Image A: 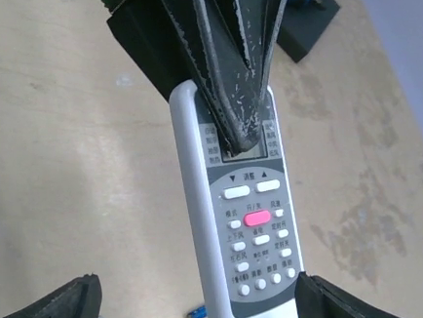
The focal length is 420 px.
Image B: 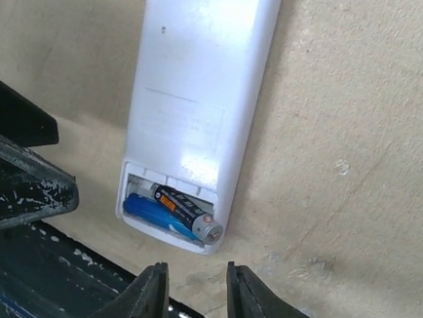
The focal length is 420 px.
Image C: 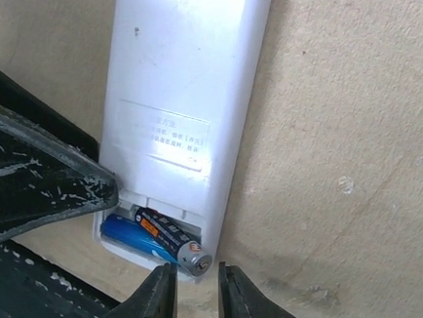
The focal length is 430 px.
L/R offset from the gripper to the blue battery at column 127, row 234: left: 1.2 inches
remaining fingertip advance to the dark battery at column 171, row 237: 0.7 inches
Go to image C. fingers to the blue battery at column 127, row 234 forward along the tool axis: 1.1 inches
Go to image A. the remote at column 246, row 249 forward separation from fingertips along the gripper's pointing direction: 1.1 inches
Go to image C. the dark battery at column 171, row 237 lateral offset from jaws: left: 0.4 inches
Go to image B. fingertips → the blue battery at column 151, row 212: 2.3 inches
